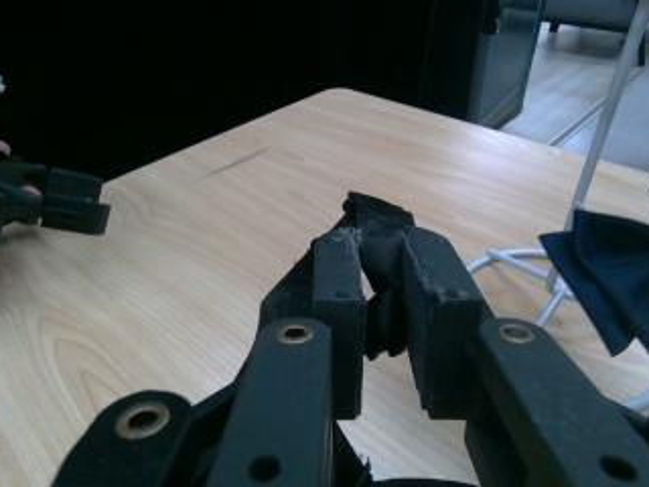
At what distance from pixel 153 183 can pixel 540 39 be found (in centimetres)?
344.1

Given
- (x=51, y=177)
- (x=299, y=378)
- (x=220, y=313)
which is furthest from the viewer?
(x=51, y=177)

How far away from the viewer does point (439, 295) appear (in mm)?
75

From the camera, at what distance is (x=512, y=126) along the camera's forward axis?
196.9cm

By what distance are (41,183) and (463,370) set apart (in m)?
0.402

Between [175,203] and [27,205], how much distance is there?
0.141 metres

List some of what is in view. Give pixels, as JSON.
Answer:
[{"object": "black bow tie", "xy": [376, 295]}]

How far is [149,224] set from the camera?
0.396 metres

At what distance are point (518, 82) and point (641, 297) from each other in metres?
1.939

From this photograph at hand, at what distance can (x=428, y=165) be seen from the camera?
45.1 centimetres

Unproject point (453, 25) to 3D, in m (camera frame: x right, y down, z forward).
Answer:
(0.384, -0.650, 1.290)

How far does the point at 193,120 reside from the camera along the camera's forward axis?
1.223 meters

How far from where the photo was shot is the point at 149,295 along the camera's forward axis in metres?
0.325

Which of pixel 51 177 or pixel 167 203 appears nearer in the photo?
pixel 51 177

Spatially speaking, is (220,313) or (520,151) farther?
(520,151)

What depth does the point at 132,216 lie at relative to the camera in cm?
40.8

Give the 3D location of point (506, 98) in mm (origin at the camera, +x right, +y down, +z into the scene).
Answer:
(747, -596, 1773)

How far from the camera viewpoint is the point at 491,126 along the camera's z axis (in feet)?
5.861
